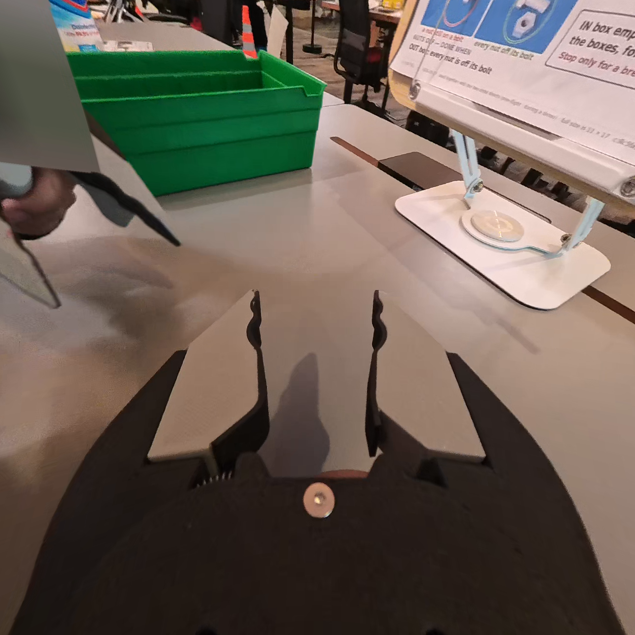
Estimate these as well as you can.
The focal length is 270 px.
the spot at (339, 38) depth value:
232.6 centimeters
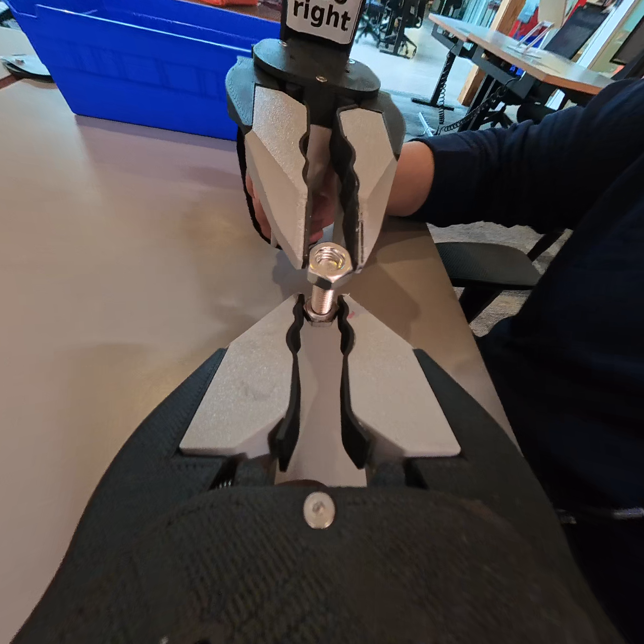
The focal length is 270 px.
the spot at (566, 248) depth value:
27.0 centimeters
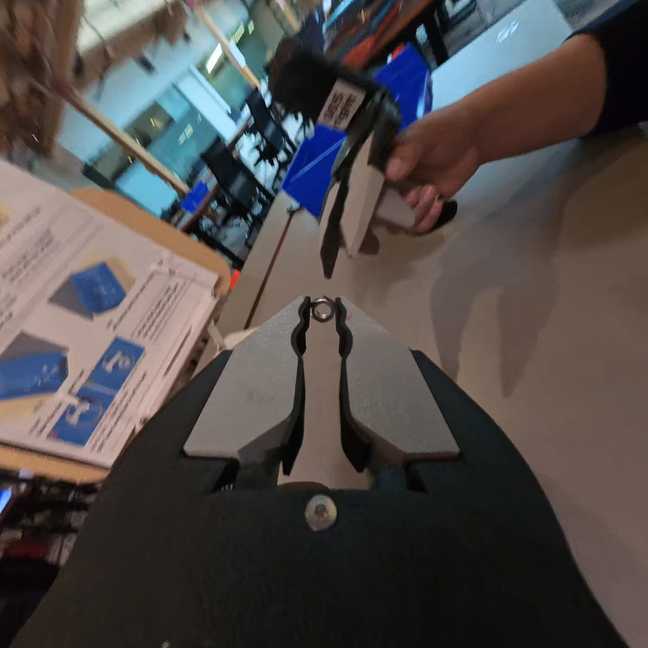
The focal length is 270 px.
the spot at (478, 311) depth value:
26.4 centimeters
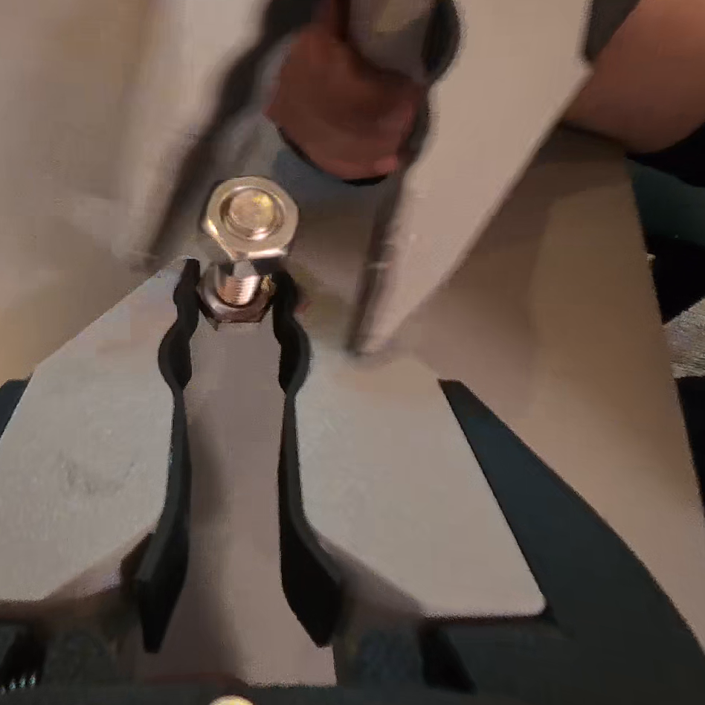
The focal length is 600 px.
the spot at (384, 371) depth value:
10.0 centimeters
